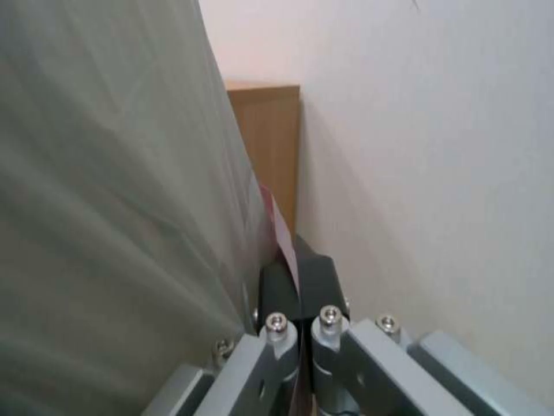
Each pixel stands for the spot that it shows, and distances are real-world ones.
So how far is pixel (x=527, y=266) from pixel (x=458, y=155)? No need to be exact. About 0.17 m
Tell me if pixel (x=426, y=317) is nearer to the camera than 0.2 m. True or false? False
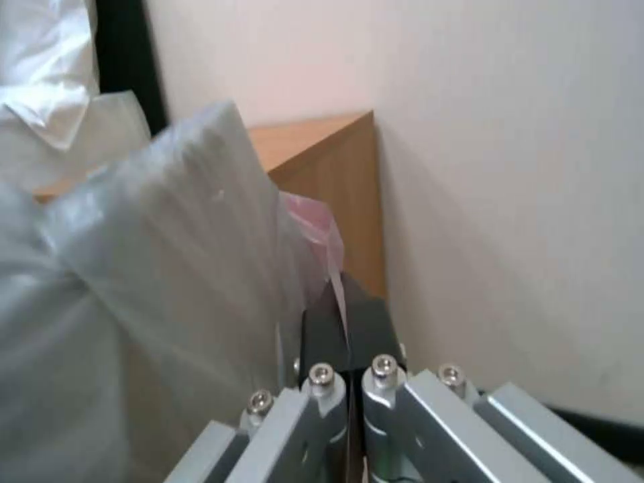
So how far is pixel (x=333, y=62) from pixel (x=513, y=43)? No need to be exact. About 0.26 m
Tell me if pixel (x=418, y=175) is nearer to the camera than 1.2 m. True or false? True
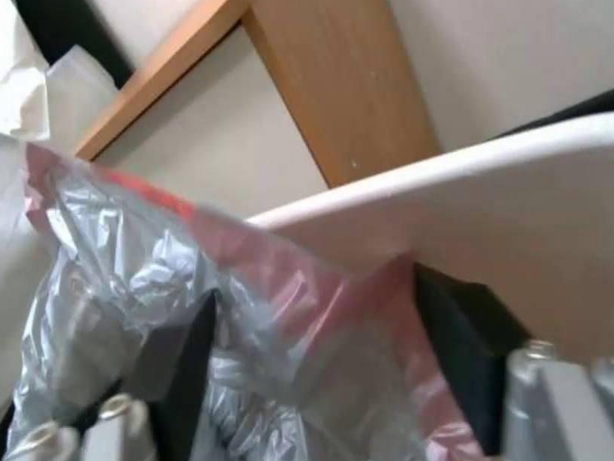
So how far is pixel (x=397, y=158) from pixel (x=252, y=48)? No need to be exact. About 0.24 m
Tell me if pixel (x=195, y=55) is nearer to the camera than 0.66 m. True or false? True
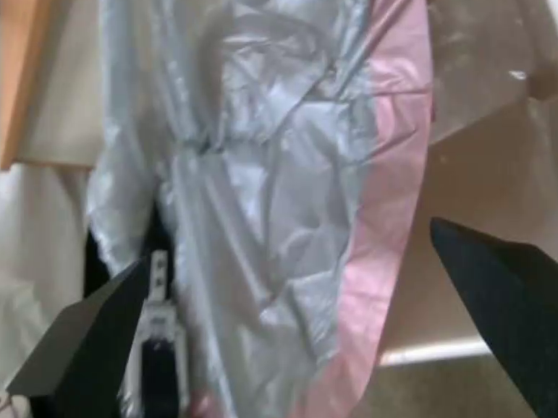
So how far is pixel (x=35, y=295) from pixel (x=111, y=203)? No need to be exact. About 0.34 m
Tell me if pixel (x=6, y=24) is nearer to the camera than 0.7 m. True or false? True
